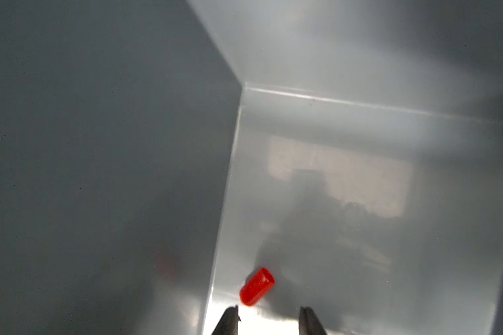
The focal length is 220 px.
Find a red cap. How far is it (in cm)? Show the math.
Pixel: (261, 283)
Endpoints: (242, 302), (270, 273)
Apparent span = √((270 − 242)² + (302 − 273)²) = 40 px
Actual span ≈ 2.0 cm
Depth = focal length × actual span ÷ apparent span = 220 × 2.0 ÷ 40 = 11.0 cm
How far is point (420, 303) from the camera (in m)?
0.101
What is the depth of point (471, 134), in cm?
9.7
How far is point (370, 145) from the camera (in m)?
0.104
